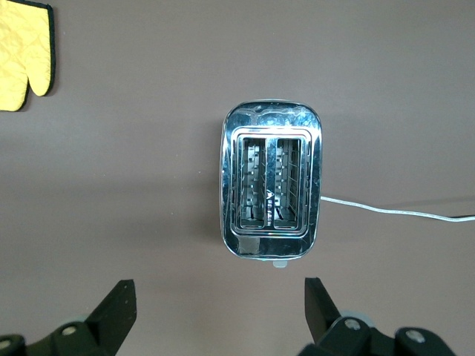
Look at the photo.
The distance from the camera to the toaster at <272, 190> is 44 cm.
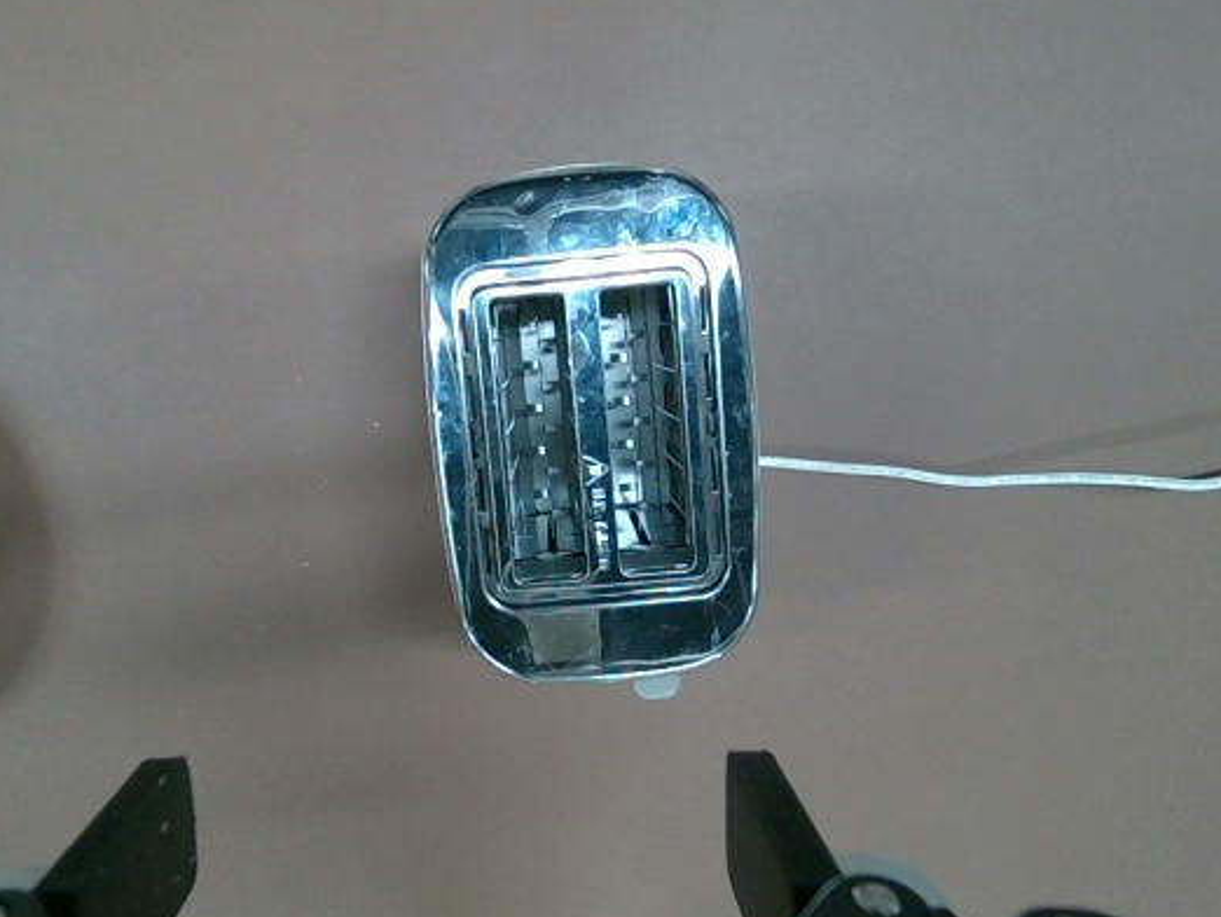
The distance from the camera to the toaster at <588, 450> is 44 cm.
